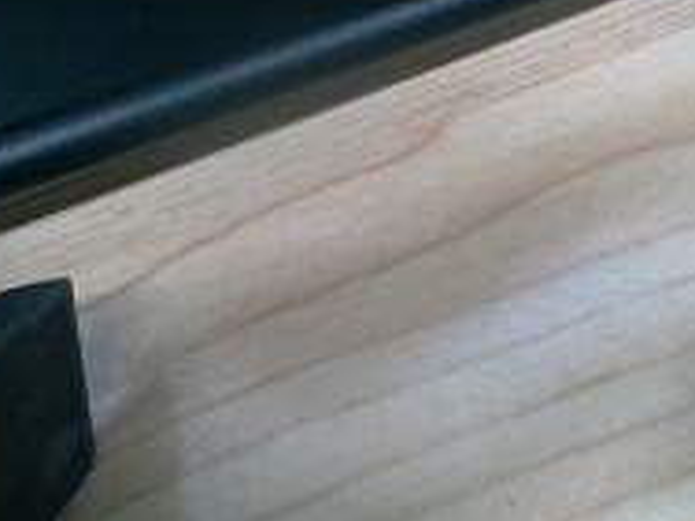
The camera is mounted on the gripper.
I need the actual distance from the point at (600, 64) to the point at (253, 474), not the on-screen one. From the point at (600, 64) to the point at (253, 474) it is 9.4 centimeters.
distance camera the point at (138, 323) The camera is separated from the point at (138, 323) by 12.5 centimeters.
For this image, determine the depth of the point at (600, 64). Looking through the camera, the point at (600, 64) is about 14.4 centimeters away.
